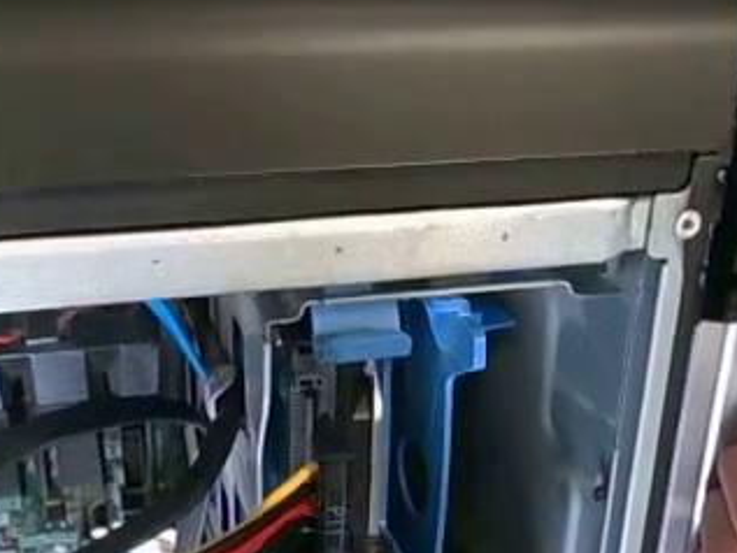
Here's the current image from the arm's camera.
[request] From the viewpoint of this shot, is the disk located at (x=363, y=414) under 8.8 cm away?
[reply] no
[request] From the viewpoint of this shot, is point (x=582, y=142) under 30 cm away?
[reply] yes
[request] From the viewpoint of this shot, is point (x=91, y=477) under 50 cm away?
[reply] yes
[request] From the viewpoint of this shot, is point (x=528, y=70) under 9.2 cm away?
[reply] no
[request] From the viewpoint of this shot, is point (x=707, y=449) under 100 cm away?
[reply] yes
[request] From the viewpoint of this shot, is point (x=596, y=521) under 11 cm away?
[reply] no
